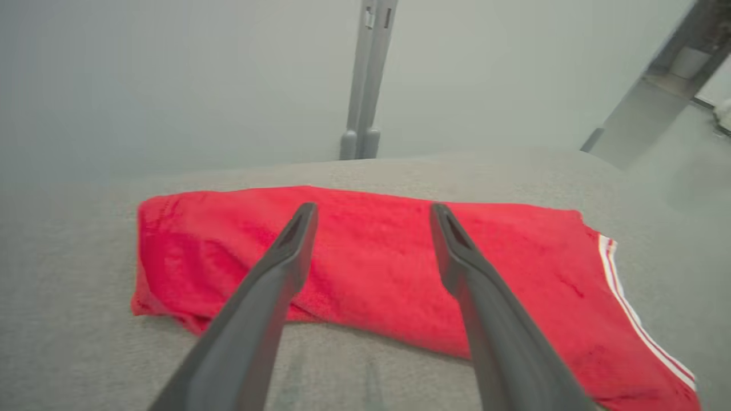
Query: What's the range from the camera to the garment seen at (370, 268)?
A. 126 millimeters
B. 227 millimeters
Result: B
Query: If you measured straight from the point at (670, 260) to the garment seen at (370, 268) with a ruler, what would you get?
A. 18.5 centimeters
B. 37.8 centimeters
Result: B
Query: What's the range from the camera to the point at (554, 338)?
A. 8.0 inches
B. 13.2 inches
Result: A
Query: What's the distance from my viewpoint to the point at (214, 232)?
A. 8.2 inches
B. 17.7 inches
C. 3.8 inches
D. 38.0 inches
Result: A
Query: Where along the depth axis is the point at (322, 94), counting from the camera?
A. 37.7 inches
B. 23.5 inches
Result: B
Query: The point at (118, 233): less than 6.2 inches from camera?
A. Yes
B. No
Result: B
